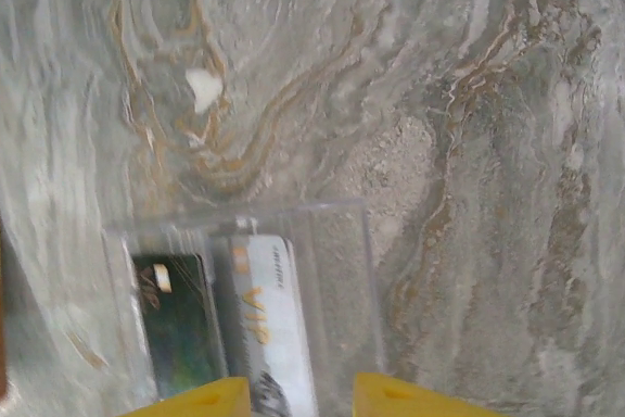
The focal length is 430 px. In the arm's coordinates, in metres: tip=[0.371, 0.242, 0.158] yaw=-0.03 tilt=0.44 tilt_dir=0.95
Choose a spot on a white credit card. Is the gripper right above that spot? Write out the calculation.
White credit card: at (258, 298)
Going straight down, the gripper lands at: (246, 299)
Gap right in the picture ≈ 0.005 m
Gap up in the picture ≈ 0.001 m
Picture right, in the arm's axes = (cos(yaw), sin(yaw)) = (cos(-0.03), sin(-0.03)) = (1.000, -0.030)
Picture up, in the arm's axes = (-sin(yaw), cos(yaw)) = (0.030, 1.000)
Move = gap right × picture right + gap up × picture up = 0.005 × (1.000, -0.030) + 0.001 × (0.030, 1.000) = (0.005, 0.001) m
Goal = tip + move = (0.371, 0.242) + (0.005, 0.001) = (0.376, 0.243) m
Length of the move = √(0.005² + 0.001²) = 0.005 m
Lined up (within 0.02 m)? 0.005 < 0.02, so yes
